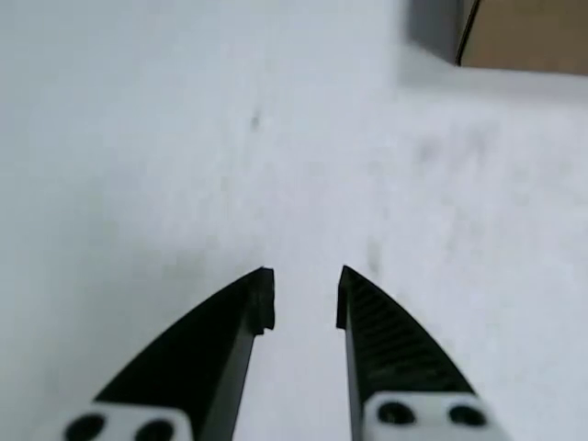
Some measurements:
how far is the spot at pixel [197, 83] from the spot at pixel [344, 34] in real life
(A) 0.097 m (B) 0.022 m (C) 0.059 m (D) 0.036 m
A
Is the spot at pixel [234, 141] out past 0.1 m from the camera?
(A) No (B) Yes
B
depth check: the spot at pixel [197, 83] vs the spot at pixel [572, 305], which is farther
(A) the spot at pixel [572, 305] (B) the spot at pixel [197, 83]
B
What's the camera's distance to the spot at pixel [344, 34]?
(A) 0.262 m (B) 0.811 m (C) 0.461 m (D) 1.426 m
A
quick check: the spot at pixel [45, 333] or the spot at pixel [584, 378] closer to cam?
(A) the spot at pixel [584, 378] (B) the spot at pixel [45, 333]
A
